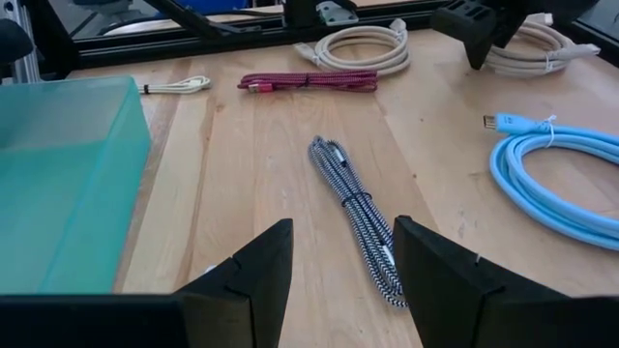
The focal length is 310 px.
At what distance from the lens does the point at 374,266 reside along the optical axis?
0.212 metres

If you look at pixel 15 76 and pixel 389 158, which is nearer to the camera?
pixel 389 158

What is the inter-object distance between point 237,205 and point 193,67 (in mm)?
278

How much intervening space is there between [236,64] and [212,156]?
0.192 metres

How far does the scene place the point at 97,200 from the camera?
0.678 feet

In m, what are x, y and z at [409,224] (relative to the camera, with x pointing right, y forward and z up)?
(0.031, 0.096, -0.015)

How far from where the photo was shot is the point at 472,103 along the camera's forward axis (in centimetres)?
34.1

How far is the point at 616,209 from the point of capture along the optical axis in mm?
235

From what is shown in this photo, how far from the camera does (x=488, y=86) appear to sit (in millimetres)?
363

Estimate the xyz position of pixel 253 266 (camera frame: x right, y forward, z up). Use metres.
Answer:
(-0.012, 0.069, -0.020)

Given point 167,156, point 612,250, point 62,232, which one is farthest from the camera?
point 167,156

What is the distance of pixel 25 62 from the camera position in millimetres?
389

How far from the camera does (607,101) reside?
32.9 cm

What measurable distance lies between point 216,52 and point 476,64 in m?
0.363

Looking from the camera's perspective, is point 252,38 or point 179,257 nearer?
point 179,257

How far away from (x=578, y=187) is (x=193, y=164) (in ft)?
1.105

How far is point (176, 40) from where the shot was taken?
1.540 ft
